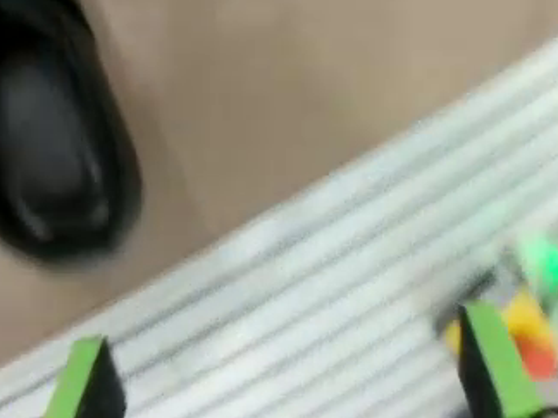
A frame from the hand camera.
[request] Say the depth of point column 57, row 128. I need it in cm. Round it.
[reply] 21
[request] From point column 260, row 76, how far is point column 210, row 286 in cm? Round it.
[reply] 22
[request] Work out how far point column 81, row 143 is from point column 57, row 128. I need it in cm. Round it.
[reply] 1
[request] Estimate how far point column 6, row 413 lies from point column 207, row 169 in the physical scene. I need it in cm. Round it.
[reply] 31
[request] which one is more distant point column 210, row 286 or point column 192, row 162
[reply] point column 210, row 286
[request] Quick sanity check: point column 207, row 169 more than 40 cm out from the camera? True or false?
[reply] False.
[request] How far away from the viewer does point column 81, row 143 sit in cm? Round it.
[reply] 21
